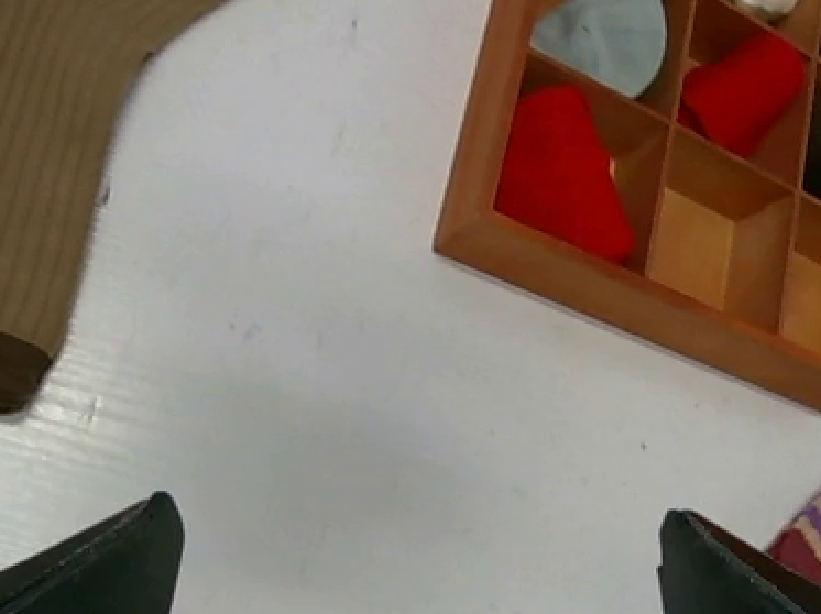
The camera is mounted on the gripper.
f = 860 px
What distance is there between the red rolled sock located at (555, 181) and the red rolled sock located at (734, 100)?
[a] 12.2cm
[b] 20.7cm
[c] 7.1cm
[a] 12.2cm
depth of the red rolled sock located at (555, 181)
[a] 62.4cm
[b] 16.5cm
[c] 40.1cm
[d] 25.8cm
[c] 40.1cm
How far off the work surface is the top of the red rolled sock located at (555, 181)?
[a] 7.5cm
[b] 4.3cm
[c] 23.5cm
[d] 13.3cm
[b] 4.3cm
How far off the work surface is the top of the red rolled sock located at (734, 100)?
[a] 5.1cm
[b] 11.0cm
[a] 5.1cm
